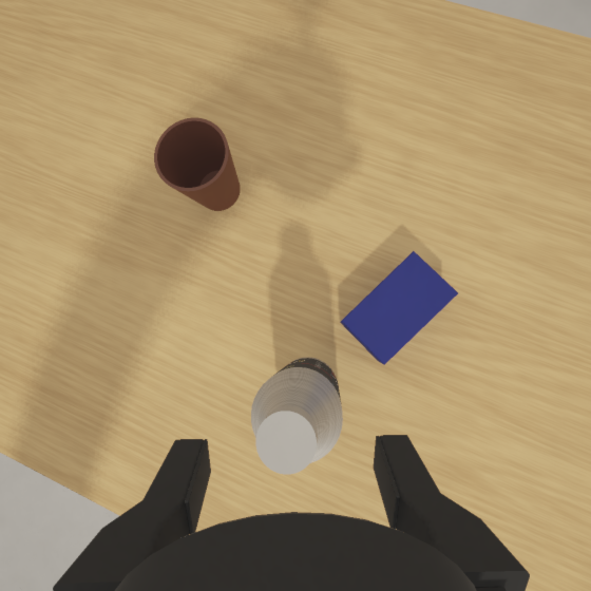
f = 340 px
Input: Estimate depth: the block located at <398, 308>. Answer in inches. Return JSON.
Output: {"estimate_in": 11.6}
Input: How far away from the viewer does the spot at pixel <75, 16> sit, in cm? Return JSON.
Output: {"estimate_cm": 41.0}
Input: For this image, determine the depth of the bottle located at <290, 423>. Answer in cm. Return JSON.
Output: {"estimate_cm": 16.9}
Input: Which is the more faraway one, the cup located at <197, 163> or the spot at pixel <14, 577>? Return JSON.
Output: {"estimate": "spot at pixel <14, 577>"}
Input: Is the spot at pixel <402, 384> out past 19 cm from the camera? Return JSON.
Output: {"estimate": true}
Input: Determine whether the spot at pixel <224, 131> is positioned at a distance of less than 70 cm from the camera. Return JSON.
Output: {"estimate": true}
